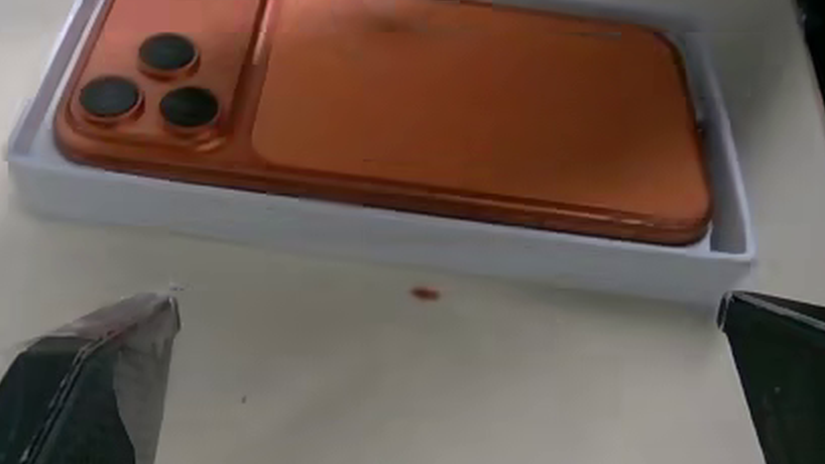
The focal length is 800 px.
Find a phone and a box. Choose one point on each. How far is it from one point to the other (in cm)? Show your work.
Phone: pixel (271, 81), depth ~ 20.7 cm
Box: pixel (696, 273), depth ~ 19.8 cm
Offset across the image ~ 11.8 cm
Depth offset = 20.7 - 19.8 = 0.9 cm
Distance = sqrt(offset across the image**2 + depth offset**2) = sqrt(11.8**2 + 0.9**2) = 11.8 cm
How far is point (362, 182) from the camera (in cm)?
19.2
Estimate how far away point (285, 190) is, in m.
0.195
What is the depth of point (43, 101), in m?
0.210
